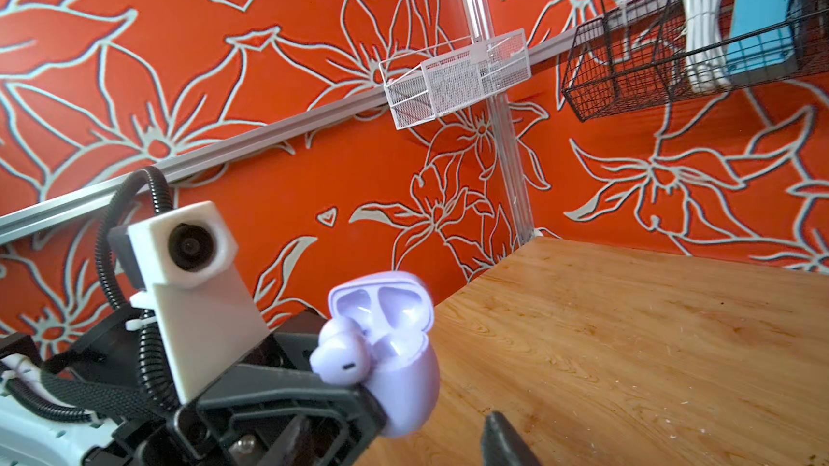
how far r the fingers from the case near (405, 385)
12 mm
